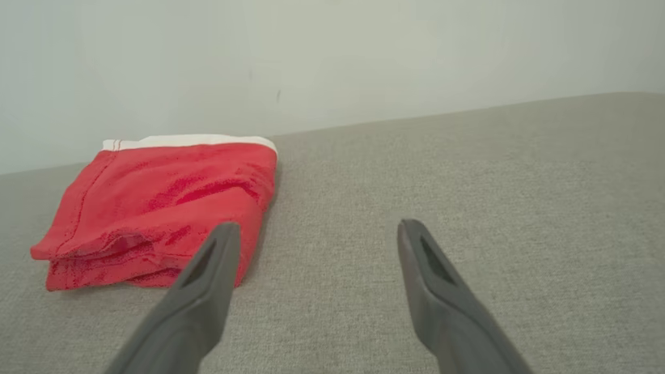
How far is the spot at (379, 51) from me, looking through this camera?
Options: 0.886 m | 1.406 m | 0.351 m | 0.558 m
0.558 m
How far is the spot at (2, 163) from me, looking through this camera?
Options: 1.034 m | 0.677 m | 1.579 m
0.677 m
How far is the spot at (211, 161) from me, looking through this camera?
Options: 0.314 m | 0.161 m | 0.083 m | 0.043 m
0.314 m
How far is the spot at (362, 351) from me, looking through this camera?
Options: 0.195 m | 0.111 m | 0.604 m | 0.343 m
0.195 m
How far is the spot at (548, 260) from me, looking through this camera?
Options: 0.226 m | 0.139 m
0.226 m
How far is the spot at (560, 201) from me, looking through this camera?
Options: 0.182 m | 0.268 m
0.268 m
